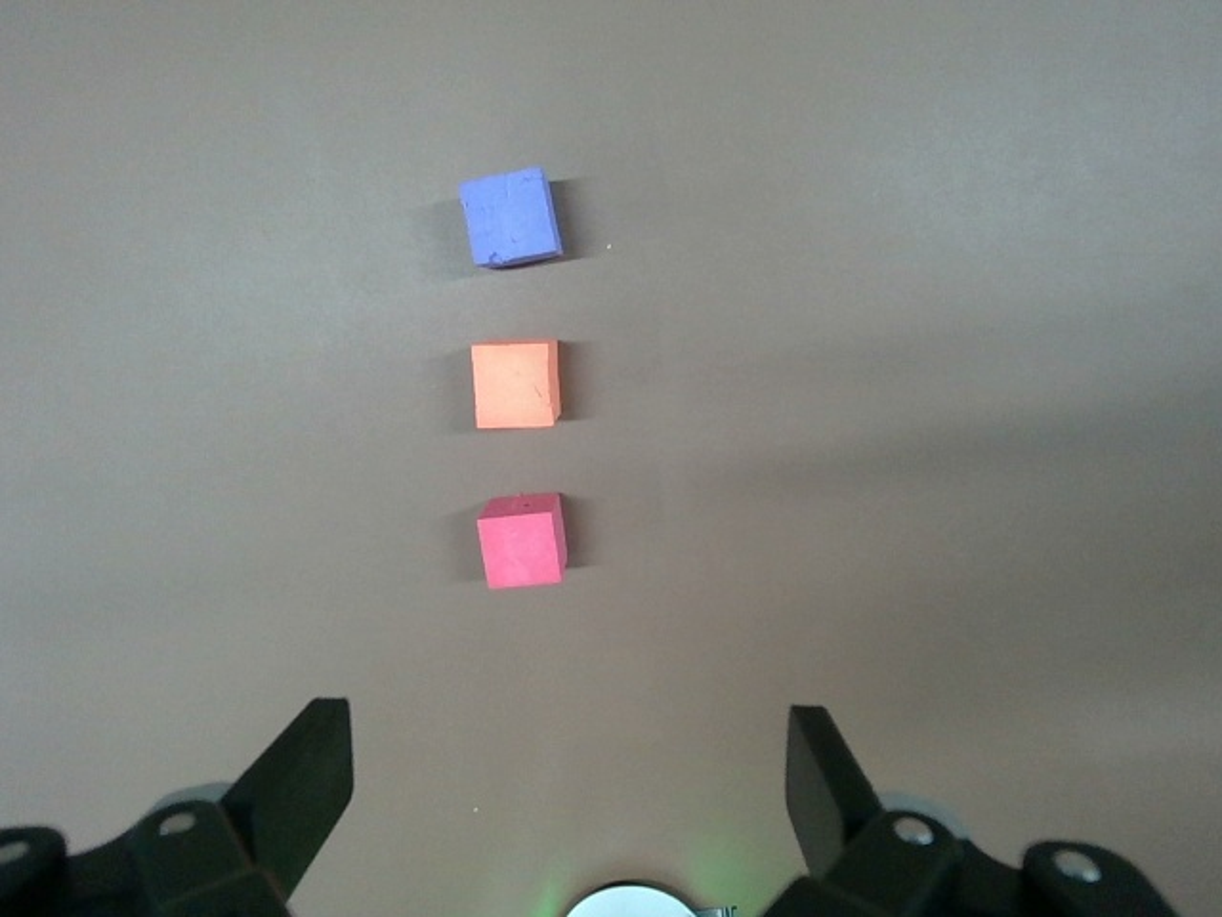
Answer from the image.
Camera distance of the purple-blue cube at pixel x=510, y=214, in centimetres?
It's 53.2 centimetres away.
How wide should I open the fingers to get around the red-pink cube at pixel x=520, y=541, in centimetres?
That'd be about 6.8 centimetres.
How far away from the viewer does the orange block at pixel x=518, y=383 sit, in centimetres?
55.7 centimetres, roughly.
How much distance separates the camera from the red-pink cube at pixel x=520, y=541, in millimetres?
About 588 millimetres from the camera.
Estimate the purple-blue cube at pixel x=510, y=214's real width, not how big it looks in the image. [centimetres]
Somewhere near 6.5 centimetres.
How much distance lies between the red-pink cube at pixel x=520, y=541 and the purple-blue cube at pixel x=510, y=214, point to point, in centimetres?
Estimated: 24.7 centimetres.
